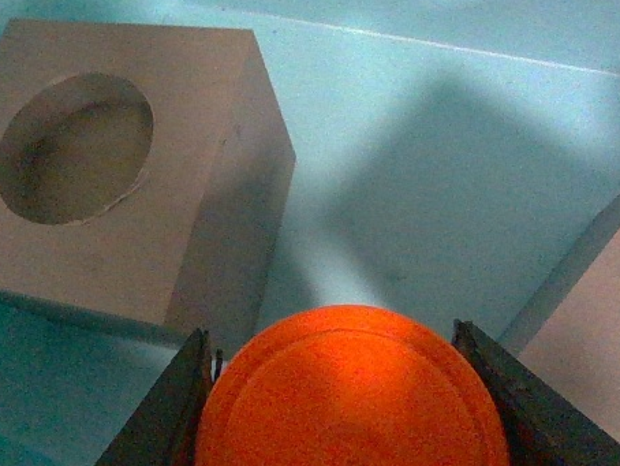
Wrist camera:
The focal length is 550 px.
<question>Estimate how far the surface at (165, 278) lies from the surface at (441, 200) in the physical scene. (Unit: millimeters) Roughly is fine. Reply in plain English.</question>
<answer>Best guess: 127 mm.</answer>
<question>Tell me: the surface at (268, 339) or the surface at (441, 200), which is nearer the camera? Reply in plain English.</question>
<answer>It's the surface at (268, 339).</answer>
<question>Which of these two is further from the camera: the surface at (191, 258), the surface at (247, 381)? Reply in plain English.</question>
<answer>My answer is the surface at (191, 258).</answer>
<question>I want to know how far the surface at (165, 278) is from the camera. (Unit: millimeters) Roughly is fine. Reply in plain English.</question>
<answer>I'd estimate 139 mm.</answer>
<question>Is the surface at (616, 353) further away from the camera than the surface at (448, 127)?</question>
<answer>nope</answer>
